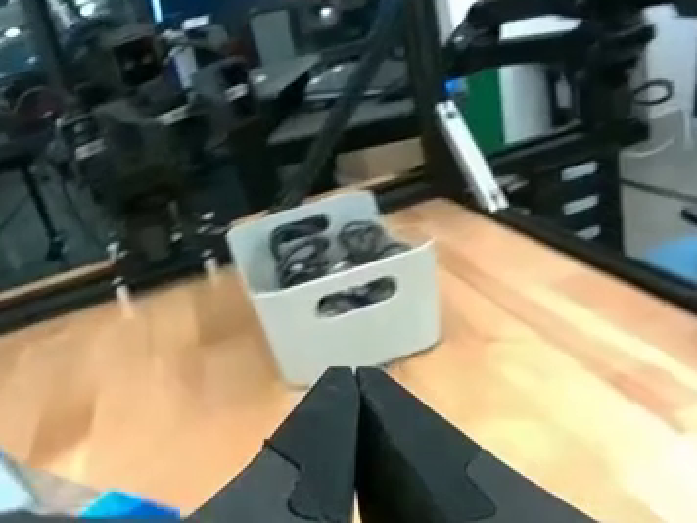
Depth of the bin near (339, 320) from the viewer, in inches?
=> 17.1 in.
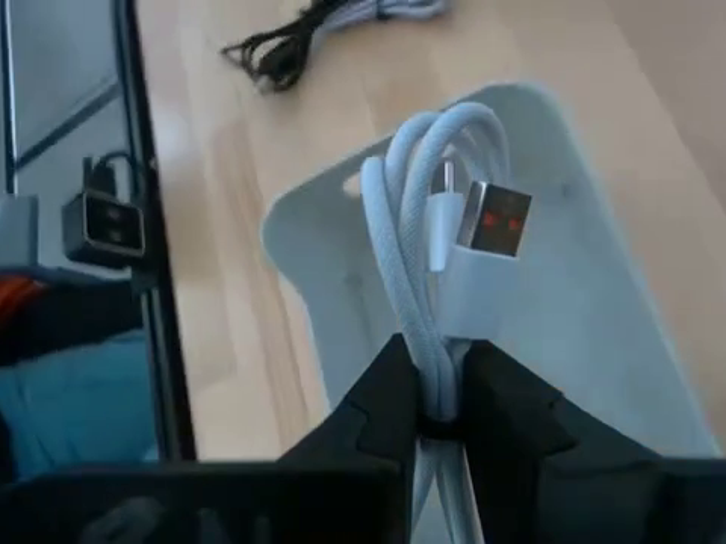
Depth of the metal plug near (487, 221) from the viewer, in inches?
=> 3.6 in.
